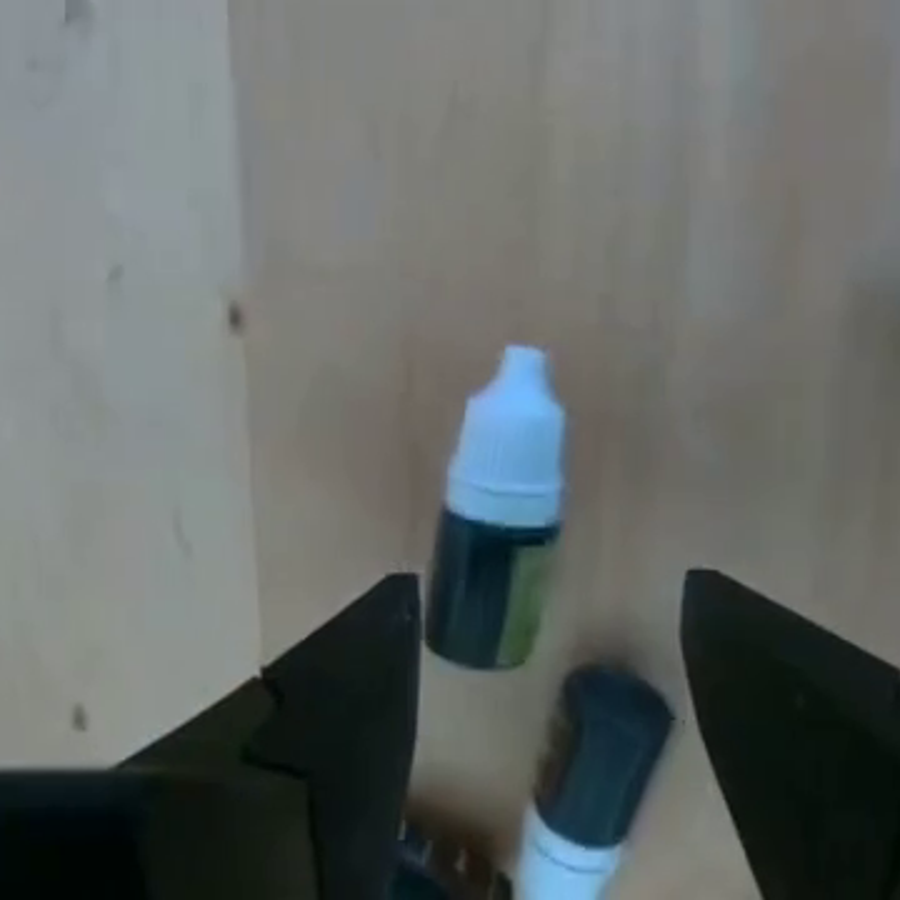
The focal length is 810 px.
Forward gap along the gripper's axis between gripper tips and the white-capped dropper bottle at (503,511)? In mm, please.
Close to 10 mm.
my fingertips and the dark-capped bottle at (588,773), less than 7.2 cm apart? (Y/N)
Y
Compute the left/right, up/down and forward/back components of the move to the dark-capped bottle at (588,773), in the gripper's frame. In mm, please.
Move the gripper 9 mm to the right, 37 mm down and 8 mm forward.
